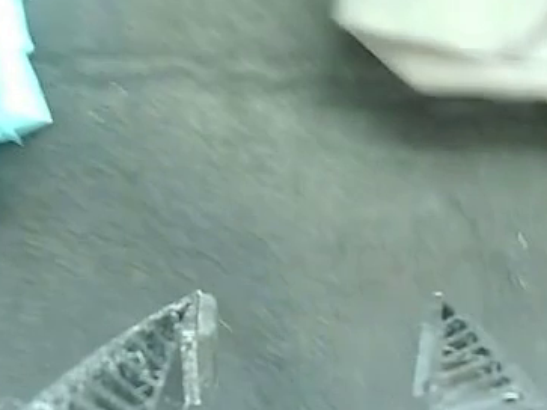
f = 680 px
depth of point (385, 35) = 18cm
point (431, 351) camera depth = 12cm
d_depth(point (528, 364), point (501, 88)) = 4cm
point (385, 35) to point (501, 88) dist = 3cm
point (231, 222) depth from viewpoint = 21cm
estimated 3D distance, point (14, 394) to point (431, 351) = 15cm
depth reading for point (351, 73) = 21cm
